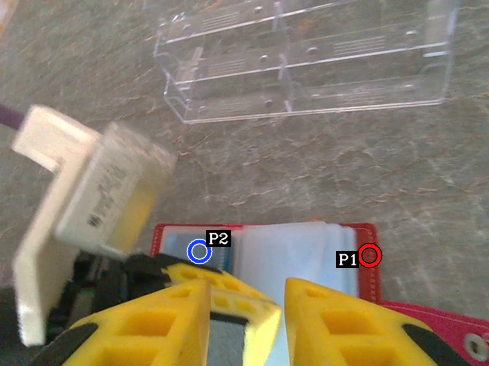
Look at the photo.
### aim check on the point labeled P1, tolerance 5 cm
no

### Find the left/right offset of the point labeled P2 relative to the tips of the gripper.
left 3.4 cm

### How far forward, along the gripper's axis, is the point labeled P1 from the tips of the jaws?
about 6.4 cm

